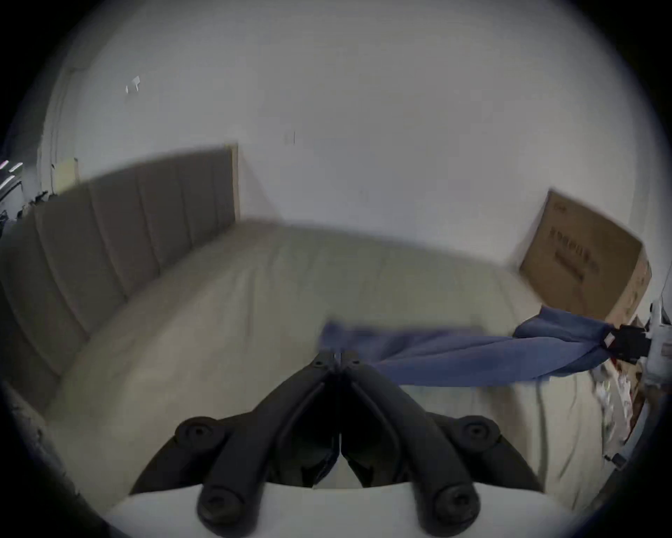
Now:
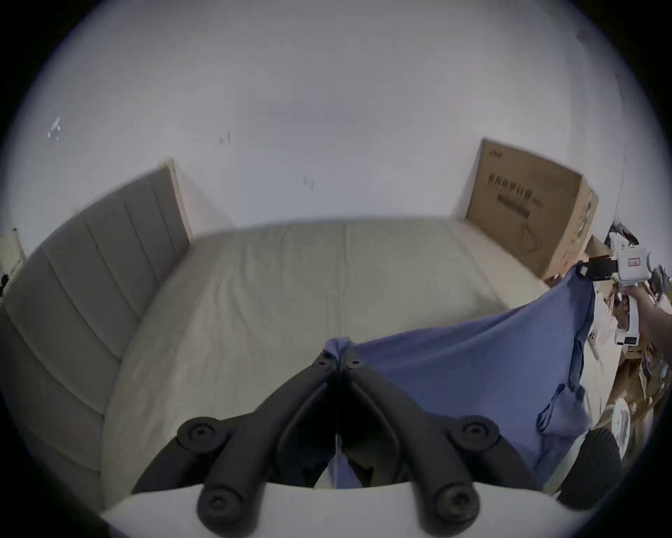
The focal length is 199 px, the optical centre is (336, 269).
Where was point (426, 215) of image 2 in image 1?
[477, 257]
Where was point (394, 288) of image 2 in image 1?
[420, 322]
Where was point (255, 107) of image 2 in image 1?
[324, 107]
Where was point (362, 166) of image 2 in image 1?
[420, 189]
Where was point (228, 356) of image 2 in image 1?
[221, 333]
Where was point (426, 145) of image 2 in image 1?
[491, 181]
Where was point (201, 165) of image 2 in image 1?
[263, 152]
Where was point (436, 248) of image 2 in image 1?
[479, 293]
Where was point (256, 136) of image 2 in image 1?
[320, 136]
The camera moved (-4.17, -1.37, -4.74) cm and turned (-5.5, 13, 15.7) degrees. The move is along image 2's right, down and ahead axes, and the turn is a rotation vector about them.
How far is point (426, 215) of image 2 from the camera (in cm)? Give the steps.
In image 1: (477, 257)
Lens distortion: too large to triangulate
Estimated depth: about 98.4 cm
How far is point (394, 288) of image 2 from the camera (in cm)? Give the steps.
In image 1: (420, 322)
Lens distortion: too large to triangulate
Estimated depth: about 52.4 cm
